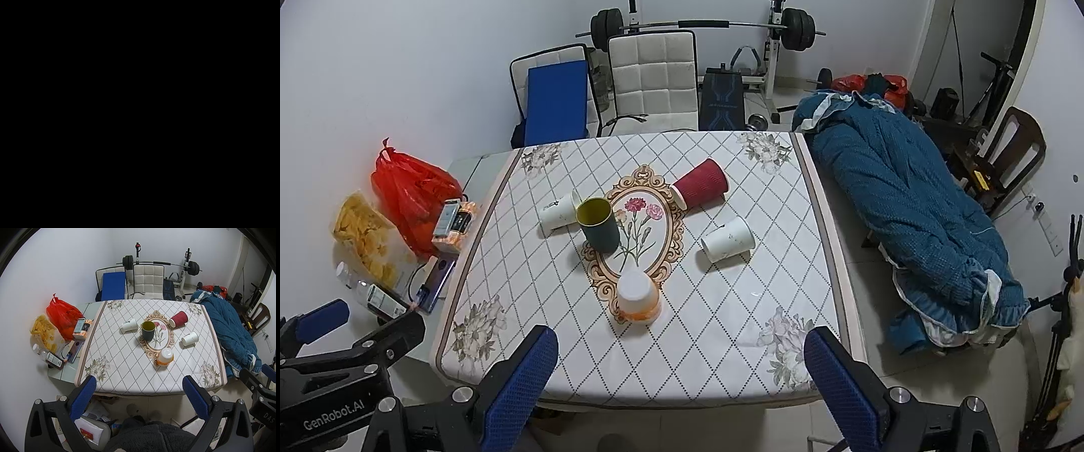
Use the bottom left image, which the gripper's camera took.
1. From where this photo was taken, how far away is the crinkled red plastic bag seen at (63,315) in inches?
22.1 inches.
2. Report the depth value at the orange-banded white cup seen at (165,357). Give it in inches.
18.7 inches.
3. the depth at the ornate gold oval medallion seen at (158,338) in inches?
25.0 inches.
4. Roughly how far is the crinkled red plastic bag seen at (63,315) from the orange-banded white cup seen at (165,357) in the actual scene in inches?
26.8 inches.
5. Is the white paper cup seen at (129,327) out past 40 inches from the camera?
No.
